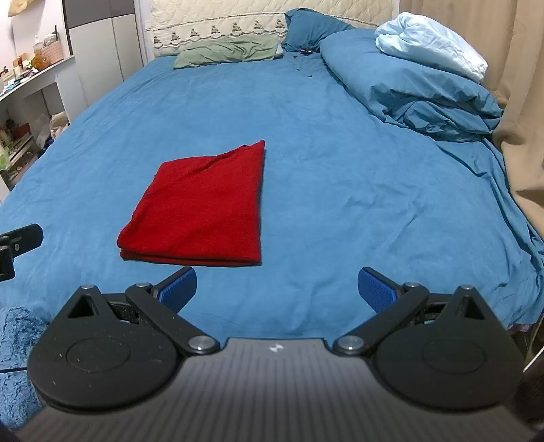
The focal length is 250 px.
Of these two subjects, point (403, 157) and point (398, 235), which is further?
point (403, 157)

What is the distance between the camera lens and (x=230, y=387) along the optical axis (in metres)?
0.043

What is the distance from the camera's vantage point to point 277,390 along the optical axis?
0.043 meters

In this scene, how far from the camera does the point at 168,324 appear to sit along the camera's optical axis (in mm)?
65

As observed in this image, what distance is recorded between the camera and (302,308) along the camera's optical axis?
0.310 metres

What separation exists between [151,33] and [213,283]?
1.928m

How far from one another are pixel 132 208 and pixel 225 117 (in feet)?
1.449

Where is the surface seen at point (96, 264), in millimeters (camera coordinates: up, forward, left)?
(-85, 347, 307)

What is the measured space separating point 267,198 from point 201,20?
163.2 centimetres

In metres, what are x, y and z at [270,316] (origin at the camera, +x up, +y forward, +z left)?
(-0.129, 0.302, 0.007)

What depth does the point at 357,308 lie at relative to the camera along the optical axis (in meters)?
0.307

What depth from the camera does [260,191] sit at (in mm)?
475

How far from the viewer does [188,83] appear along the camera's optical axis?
1.081m

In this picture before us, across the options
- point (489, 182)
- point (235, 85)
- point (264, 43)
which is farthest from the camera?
point (264, 43)

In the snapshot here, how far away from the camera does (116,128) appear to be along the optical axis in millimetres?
751

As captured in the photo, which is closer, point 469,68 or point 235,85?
point 469,68

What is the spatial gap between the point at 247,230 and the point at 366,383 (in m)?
0.361

